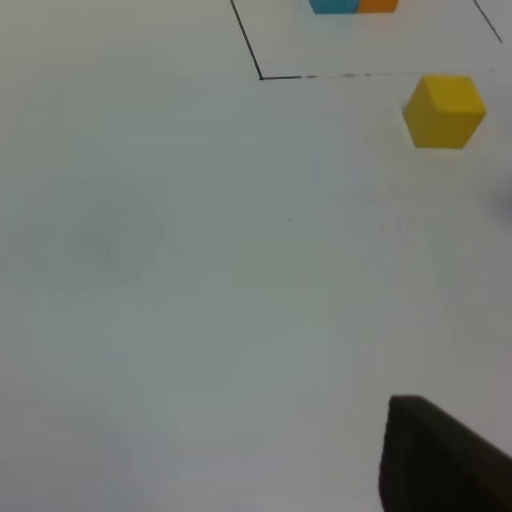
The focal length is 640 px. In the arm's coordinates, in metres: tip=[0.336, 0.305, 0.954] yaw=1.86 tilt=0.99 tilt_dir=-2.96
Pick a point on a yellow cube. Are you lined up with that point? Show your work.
Yellow cube: pixel (444, 111)
Going straight down, the gripper lands: below the image
Gap right in the image ≈ 0.225 m
Gap up in the image ≈ 0.305 m
Image right, in the arm's axes = (cos(yaw), sin(yaw)) = (cos(1.86), sin(1.86)) = (-0.285, 0.958)
Image up, in the arm's axes = (-sin(yaw), cos(yaw)) = (-0.958, -0.285)
Move = gap right * image right + gap up * image up = 0.225 * (-0.285, 0.958) + 0.305 * (-0.958, -0.285) = (-0.356, 0.129) m
Goal = tip + move = (0.336, 0.305) + (-0.356, 0.129) = (-0.020, 0.434) m
Distance to move = sqrt((-0.356)^2 + 0.129^2) = 0.379 m
Lined up (within 0.02 m)? 0.379 >= 0.02, so no
